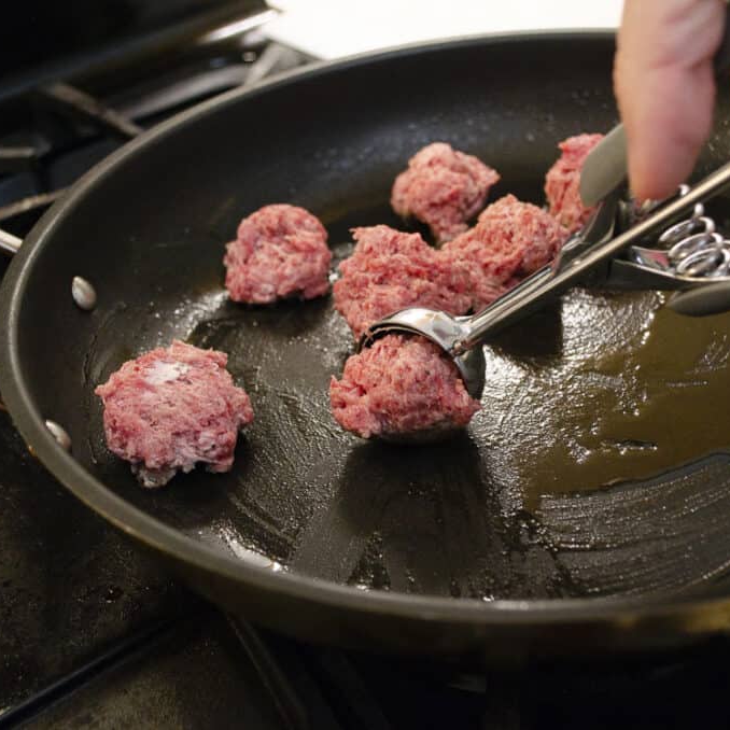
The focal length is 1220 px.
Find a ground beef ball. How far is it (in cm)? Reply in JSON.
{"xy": [173, 412], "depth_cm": 36.2}
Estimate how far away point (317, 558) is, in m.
0.34
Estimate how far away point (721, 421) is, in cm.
37.7
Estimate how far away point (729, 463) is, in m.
0.36
